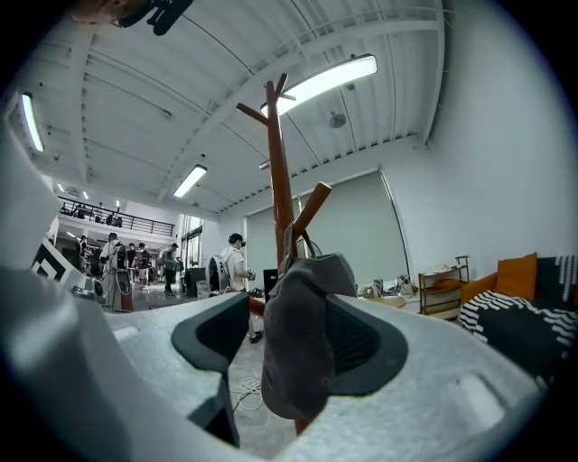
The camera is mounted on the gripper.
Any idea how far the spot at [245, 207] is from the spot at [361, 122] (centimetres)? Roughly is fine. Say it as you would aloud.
Three hundred eighteen centimetres.
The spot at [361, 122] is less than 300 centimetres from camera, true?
Yes.
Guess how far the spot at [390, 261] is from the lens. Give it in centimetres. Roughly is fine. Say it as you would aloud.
One hundred ninety centimetres.
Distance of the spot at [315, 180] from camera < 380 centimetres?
Yes.
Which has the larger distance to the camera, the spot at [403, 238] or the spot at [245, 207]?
The spot at [245, 207].
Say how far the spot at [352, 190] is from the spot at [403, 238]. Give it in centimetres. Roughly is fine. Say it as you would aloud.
One hundred twenty-three centimetres.
